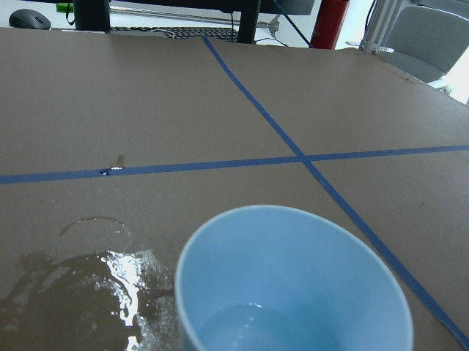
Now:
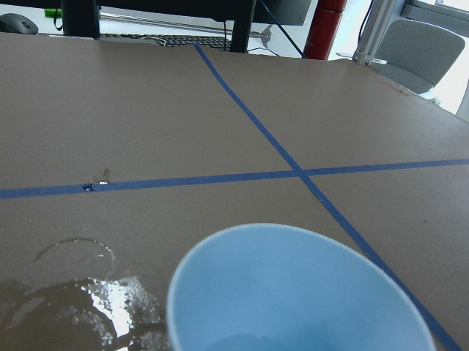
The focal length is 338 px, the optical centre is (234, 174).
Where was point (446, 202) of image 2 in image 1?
[445, 186]
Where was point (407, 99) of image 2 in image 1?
[413, 87]
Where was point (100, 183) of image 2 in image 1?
[115, 168]
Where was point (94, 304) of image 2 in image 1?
[113, 273]
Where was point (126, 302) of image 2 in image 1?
[141, 271]
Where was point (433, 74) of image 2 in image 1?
[444, 62]
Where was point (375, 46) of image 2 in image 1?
[382, 34]
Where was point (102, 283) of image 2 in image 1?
[119, 255]
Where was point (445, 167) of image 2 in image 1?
[446, 152]
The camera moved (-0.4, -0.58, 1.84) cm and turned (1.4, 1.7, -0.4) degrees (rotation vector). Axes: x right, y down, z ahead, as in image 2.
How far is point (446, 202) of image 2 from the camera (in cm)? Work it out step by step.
Same point in image 1: (445, 186)
Lens distortion: small
Corrected for the turn = (445, 186) rotated by (-1.4, -1.7, 0.4) degrees = (431, 195)
Shift in x = 431 - 446 = -15 px
Pixels from centre = 431 - 234 = 197 px
Depth = (focal length * move right - pixels from centre * move ahead) / shift = (338 * (-0.4) - 197 * 1.84) / (-15) = (-135.2 - 362.48) / (-15) = -497.68 / (-15) = 33.2 cm
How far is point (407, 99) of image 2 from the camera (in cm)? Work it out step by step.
Same point in image 1: (413, 87)
Lens distortion: small
Corrected for the turn = (413, 87) rotated by (-1.4, -1.7, 0.4) degrees = (400, 98)
Shift in x = 400 - 407 = -7 px, too small to triangulate
Depth ≈ 60.8 cm
